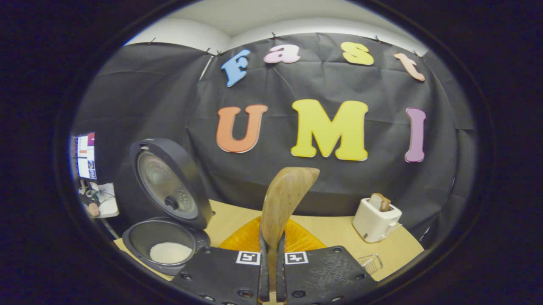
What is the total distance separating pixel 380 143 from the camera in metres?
0.467

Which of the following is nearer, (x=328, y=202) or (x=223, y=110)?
(x=328, y=202)

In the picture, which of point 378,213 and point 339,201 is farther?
point 339,201

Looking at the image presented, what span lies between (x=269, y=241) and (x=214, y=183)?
83.7 cm

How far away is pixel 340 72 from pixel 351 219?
887mm

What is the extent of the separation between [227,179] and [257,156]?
25.4 centimetres

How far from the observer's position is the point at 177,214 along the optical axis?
0.262m

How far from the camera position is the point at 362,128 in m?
0.496

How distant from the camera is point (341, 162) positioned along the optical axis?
1.838 feet

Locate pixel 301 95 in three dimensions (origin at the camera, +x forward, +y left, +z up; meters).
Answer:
(0.597, -0.163, 0.389)

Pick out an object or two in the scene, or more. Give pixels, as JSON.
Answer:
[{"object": "wooden spoon", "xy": [284, 203]}]

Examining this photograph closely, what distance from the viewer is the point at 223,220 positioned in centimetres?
61.5

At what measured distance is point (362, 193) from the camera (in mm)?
535

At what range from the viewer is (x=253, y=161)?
2.392 ft

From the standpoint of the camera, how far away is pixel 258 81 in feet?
2.257

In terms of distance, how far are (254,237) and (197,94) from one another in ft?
3.654

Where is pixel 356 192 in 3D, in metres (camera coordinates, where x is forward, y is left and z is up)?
(0.546, -0.413, -0.146)

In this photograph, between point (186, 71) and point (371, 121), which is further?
point (186, 71)
